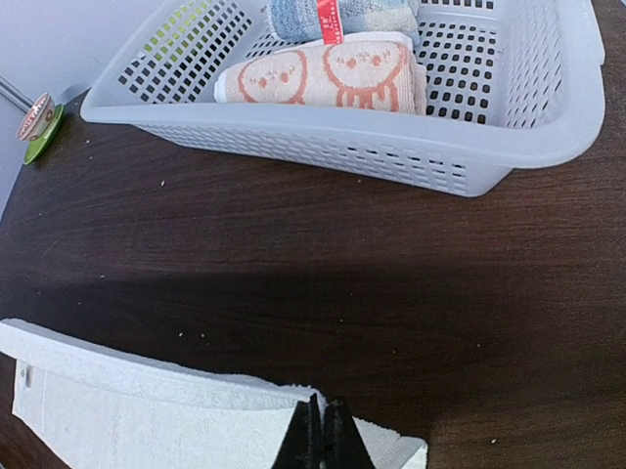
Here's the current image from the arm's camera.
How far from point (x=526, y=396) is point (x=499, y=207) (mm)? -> 112 mm
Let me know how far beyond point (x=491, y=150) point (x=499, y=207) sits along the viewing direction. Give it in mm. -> 93 mm
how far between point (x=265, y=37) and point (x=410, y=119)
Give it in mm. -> 303 mm
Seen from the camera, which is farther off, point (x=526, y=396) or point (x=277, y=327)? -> Point (x=277, y=327)
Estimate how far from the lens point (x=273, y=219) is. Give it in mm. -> 234 mm
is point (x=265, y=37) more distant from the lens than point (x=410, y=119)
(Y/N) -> Y
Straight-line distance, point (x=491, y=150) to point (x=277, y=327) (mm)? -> 162 mm
